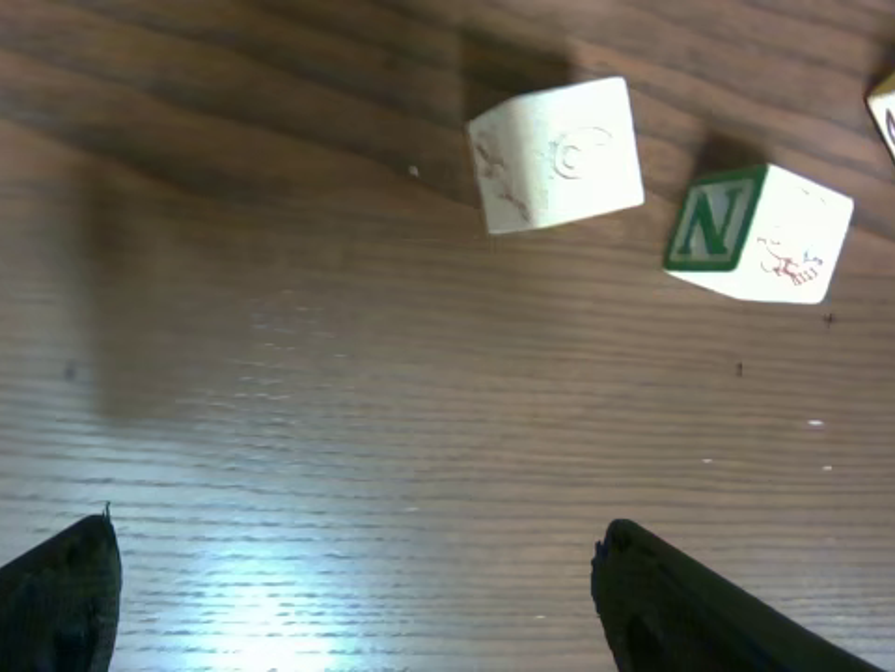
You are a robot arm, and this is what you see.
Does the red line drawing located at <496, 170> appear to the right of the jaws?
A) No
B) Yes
B
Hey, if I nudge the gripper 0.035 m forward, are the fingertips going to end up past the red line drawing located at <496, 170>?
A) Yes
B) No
B
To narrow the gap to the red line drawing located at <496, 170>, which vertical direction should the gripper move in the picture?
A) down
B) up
B
